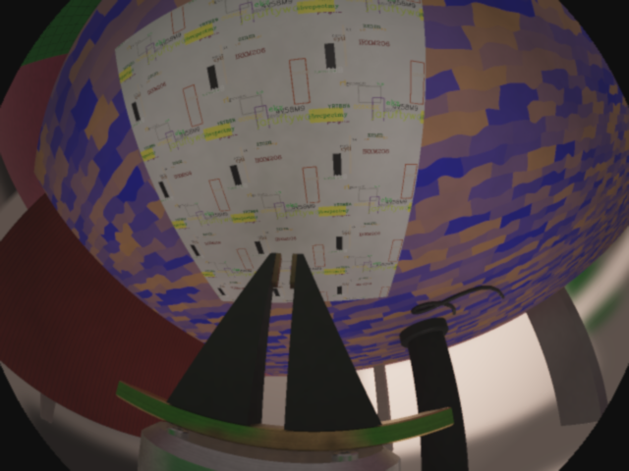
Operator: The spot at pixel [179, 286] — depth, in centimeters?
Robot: 23.5 cm
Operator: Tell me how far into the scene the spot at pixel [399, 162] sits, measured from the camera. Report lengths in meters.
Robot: 0.130 m
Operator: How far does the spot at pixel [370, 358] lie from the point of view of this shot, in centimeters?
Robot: 41.5 cm
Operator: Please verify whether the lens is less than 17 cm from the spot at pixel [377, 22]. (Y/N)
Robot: Y
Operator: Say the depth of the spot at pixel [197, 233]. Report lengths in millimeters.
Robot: 174 mm
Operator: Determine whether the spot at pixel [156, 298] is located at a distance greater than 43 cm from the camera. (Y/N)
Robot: N
